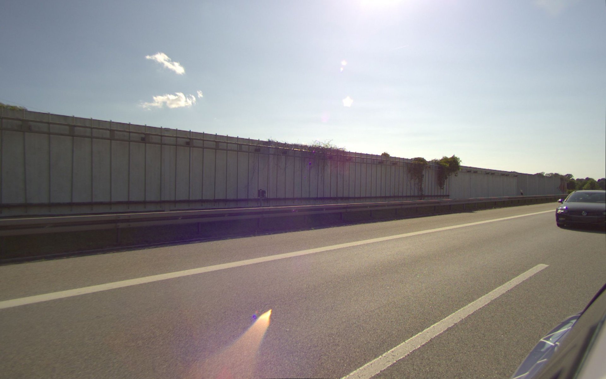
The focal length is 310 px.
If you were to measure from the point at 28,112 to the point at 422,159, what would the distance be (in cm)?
1907

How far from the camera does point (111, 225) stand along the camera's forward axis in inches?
280

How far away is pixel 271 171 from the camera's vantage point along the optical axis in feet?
40.9

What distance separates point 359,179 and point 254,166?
6345 millimetres

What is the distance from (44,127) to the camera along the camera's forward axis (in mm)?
7932

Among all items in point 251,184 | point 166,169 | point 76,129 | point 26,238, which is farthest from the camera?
point 251,184

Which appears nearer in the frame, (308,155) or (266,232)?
(266,232)

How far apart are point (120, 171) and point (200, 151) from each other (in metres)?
2.52

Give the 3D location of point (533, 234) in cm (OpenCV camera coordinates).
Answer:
(752, 149, 1004)

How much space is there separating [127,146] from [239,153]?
3.72m

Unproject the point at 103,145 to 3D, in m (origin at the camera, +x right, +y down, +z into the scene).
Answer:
(-5.46, -1.08, 8.76)

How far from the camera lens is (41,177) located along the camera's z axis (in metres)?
7.87

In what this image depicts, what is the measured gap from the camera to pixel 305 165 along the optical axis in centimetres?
1363

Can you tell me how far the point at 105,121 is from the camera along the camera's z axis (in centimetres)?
881

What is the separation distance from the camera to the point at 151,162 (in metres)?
9.59

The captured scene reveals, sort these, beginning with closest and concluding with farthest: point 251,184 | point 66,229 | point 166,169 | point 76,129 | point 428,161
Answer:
point 66,229 → point 76,129 → point 166,169 → point 251,184 → point 428,161

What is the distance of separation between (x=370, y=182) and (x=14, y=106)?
46.3ft

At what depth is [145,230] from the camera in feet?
28.8

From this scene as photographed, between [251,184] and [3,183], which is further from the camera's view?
[251,184]

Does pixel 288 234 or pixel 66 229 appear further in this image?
pixel 288 234

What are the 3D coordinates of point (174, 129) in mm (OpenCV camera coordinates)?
(-4021, -1761, 10088)

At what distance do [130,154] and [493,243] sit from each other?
1033 centimetres

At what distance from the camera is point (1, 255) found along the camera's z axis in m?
6.03
